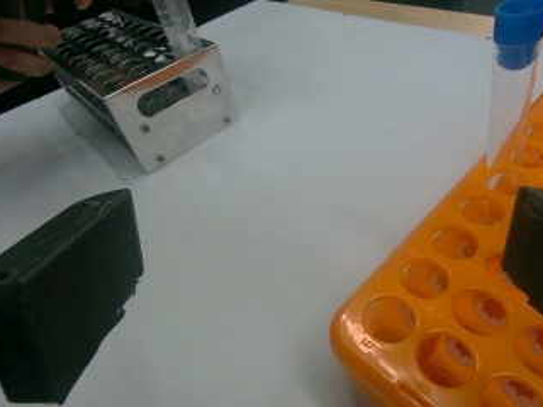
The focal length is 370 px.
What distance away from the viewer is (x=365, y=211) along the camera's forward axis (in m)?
0.24

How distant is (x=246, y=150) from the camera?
31.7 centimetres

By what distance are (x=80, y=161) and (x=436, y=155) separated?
31.9 centimetres

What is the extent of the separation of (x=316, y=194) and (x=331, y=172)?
0.03m

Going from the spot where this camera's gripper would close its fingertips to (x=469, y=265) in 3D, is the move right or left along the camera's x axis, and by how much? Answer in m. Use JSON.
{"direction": "right", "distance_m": 0.062}

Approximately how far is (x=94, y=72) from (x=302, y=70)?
204 millimetres

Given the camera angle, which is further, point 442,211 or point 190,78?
point 190,78

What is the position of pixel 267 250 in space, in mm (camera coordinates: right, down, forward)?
(-2, 29, 234)

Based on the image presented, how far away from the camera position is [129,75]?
292 millimetres

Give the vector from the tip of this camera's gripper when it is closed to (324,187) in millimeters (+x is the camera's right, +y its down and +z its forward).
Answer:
(23, -18, 151)

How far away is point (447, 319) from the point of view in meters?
0.13

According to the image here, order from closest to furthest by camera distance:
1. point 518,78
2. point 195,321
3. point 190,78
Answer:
point 518,78, point 195,321, point 190,78

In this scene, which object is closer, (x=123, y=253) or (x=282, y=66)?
(x=123, y=253)

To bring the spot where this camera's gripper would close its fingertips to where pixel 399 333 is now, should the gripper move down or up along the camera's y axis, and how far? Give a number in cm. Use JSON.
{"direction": "down", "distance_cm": 4.1}

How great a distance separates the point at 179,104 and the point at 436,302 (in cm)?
25.2

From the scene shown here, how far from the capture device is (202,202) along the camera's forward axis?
281 millimetres

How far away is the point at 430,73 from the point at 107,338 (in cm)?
33.8

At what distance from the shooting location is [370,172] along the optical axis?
262 millimetres

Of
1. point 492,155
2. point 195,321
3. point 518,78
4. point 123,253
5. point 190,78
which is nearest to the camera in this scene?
point 123,253

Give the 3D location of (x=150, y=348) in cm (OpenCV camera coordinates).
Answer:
(-6.5, 7.9, 20.4)

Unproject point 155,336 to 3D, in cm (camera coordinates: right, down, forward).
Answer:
(-6.4, 7.4, 20.9)

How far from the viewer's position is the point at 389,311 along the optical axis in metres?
0.14

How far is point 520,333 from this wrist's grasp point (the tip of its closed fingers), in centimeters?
7.8

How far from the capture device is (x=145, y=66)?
0.30m

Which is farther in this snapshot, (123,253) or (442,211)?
(442,211)

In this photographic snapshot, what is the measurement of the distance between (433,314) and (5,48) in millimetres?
341

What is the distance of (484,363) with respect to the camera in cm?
11.5
